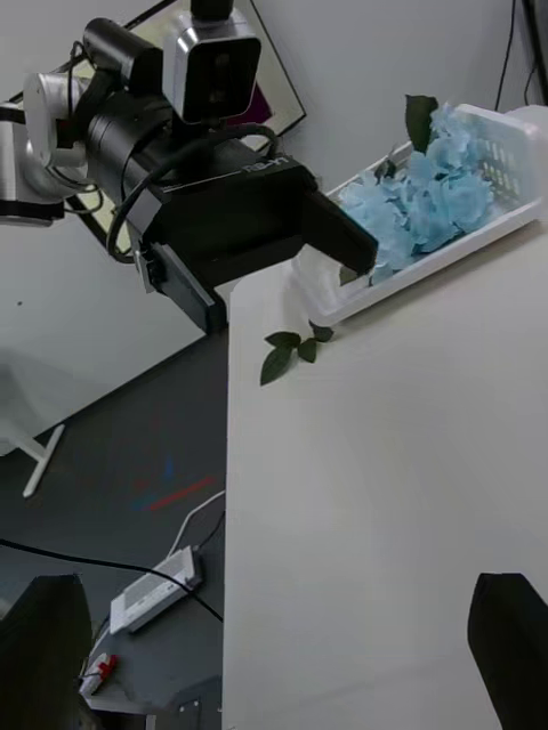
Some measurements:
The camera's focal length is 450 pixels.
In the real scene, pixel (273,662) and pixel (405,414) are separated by 11 in, point to point.
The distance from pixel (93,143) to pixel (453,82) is 96 in.
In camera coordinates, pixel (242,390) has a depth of 28 in.
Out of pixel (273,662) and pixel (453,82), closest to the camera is pixel (273,662).
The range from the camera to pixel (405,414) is 20 in.
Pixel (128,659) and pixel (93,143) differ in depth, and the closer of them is pixel (93,143).
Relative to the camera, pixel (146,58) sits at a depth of 11 in.
